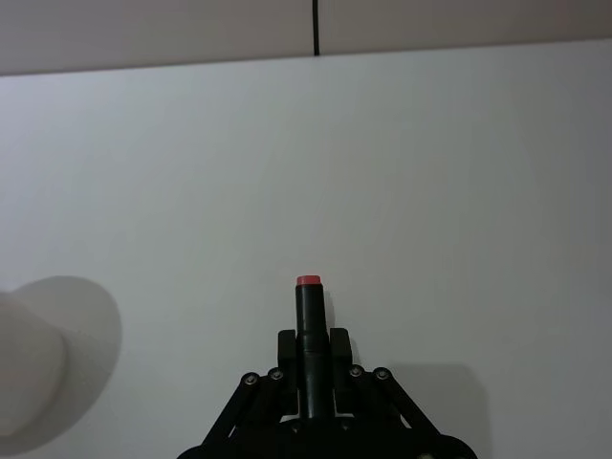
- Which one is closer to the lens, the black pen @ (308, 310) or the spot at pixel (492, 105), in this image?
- It looks like the black pen @ (308, 310) is nearer.
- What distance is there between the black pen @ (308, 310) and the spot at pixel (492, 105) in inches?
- Approximately 9.3 in.
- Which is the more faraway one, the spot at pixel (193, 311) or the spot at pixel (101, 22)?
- The spot at pixel (101, 22) is farther.
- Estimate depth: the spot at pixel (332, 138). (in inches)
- 11.3 in.
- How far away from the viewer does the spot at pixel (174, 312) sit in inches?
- About 9.0 in from the camera.
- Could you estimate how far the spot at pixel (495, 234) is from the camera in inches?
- It's about 9.8 in away.
